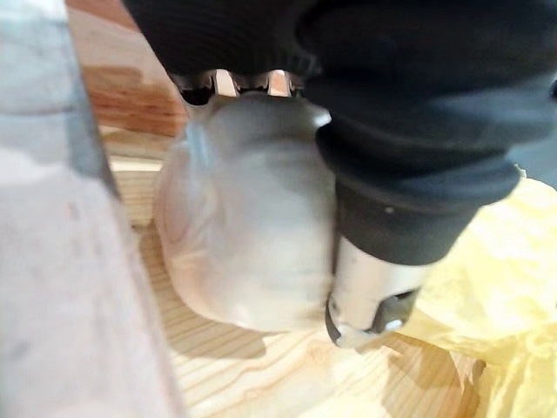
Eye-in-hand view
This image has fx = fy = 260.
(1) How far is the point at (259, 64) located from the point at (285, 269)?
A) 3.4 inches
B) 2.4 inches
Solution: B
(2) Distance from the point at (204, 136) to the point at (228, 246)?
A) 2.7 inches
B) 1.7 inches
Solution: B
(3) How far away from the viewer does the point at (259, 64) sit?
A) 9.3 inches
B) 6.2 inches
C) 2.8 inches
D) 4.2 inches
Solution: C
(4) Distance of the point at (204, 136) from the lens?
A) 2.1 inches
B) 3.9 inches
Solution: B
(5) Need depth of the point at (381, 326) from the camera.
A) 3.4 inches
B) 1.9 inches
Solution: A
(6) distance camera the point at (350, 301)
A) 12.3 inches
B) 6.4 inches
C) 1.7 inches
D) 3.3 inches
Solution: D
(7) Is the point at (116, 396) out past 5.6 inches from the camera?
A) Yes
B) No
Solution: B
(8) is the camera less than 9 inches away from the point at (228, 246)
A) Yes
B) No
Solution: A
